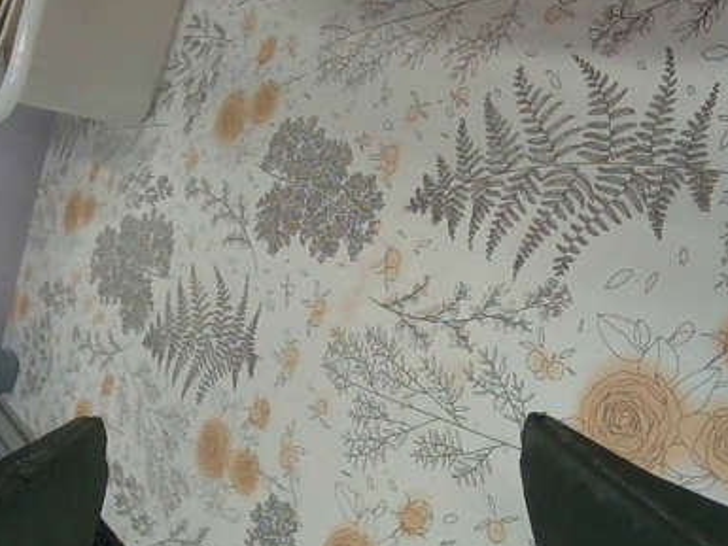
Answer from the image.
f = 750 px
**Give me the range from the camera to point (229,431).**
18.8 inches

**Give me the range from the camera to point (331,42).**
18.6 inches

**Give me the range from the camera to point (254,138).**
20.4 inches

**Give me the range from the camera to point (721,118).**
11.4 inches

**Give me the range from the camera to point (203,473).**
19.3 inches

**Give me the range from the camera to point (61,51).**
21.8 inches

